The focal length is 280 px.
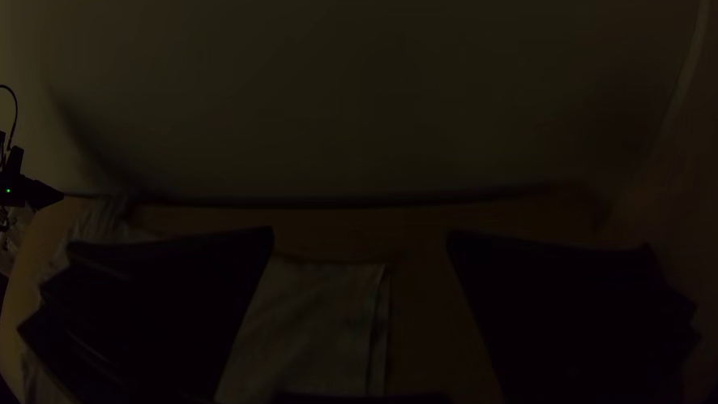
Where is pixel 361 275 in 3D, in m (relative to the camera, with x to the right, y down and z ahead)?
(0.002, 0.076, 0.282)

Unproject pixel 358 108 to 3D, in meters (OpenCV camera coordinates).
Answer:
(0.000, -0.094, 0.271)

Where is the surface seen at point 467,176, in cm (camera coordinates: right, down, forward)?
(14.3, -3.1, 34.6)

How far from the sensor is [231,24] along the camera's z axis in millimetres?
196

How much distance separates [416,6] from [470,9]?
5.0 centimetres

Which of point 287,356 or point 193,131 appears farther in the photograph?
point 193,131

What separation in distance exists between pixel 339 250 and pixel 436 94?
7.62 inches

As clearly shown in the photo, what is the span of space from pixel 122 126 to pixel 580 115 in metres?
0.630

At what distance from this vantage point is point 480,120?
280 millimetres

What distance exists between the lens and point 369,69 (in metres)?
0.237

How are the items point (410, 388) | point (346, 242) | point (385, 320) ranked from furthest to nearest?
point (346, 242)
point (385, 320)
point (410, 388)

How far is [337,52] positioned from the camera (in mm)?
224

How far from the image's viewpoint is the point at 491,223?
12.09 inches

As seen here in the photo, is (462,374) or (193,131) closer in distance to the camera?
(462,374)

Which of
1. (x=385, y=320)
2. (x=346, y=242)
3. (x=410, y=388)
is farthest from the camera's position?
(x=346, y=242)

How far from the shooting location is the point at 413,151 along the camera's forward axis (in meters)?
0.315

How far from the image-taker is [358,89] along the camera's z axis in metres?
0.254

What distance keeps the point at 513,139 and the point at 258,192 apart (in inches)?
13.54

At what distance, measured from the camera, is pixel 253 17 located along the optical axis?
0.193 meters

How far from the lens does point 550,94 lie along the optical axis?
24.8cm

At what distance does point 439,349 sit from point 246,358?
181 mm

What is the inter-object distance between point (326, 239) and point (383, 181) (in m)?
0.104

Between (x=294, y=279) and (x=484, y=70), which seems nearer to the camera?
(x=484, y=70)
